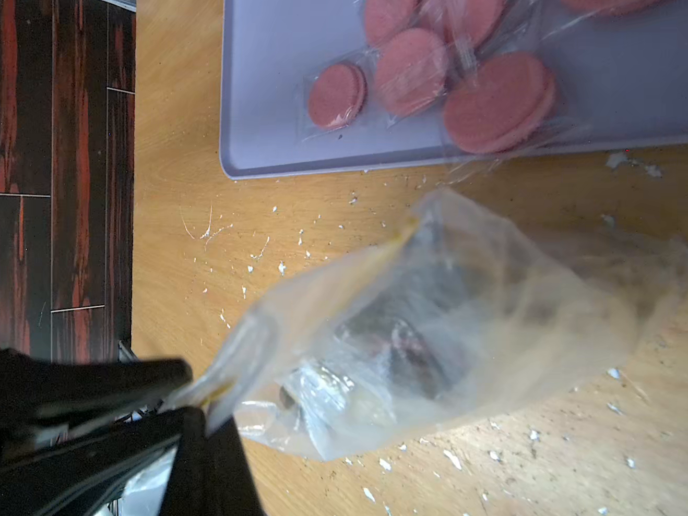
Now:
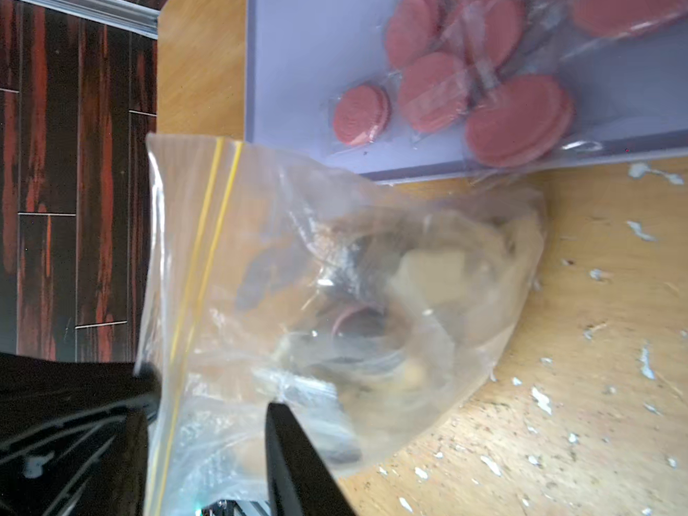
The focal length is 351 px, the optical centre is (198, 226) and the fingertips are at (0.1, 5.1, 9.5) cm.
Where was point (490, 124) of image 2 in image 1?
[469, 107]
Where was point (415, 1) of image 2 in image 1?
out of view
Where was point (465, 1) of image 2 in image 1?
out of view
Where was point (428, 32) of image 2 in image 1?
[407, 6]
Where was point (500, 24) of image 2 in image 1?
out of view
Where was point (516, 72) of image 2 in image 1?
[495, 51]
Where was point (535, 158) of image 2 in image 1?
[516, 145]
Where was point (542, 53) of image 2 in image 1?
[524, 30]
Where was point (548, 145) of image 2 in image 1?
[529, 131]
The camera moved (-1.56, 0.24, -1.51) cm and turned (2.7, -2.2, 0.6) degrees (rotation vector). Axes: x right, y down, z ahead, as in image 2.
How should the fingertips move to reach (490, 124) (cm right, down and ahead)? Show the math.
In image 1: (469, 107)
Lens distortion: small
With the camera's turn undone = (469, 107) rotated by (-2.7, 2.2, -0.6) degrees = (486, 119)
Parallax in y = 119 - 124 = -5 px, too small to triangulate
Depth ≈ 19.1 cm
Right of the camera ≈ 15.9 cm
Down from the camera ≈ -5.2 cm
Offset = (right, down, depth) - fingertips = (15.9, -5.2, 19.1) - (0.1, 5.1, 9.5) = (15.8, -10.3, 9.6) cm
Between the fingers? no
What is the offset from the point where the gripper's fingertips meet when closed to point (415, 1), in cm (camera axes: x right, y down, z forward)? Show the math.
In image 1: out of view, so can't triangulate
Depth ≈ 22.8 cm
Right of the camera ≈ 14.1 cm
Down from the camera ≈ -13.6 cm
Offset = (right, down, depth) - fingertips = (14.1, -13.6, 22.8) - (0.1, 5.1, 9.5) = (14.0, -18.7, 13.3) cm
Between the fingers? no
